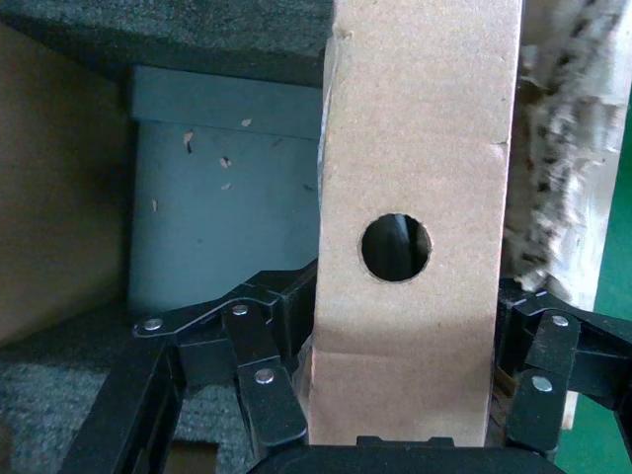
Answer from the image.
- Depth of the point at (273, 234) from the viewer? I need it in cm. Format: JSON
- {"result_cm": 35.8}
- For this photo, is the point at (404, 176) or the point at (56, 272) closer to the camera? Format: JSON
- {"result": "point at (404, 176)"}
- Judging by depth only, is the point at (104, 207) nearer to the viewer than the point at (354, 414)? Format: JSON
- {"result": false}
